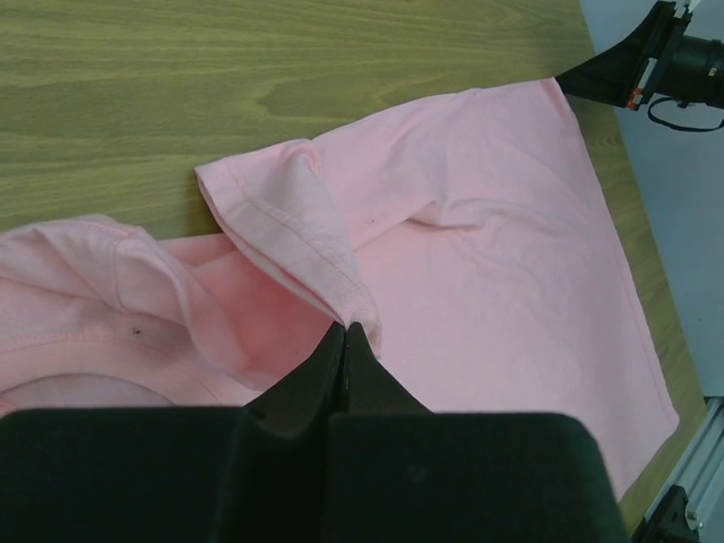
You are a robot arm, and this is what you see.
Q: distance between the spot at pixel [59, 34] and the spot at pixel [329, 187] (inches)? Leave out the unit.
6.4
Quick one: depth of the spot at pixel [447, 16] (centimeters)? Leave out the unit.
42.1
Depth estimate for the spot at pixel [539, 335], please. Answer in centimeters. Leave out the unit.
41.2
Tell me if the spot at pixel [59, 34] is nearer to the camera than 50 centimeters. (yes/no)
yes
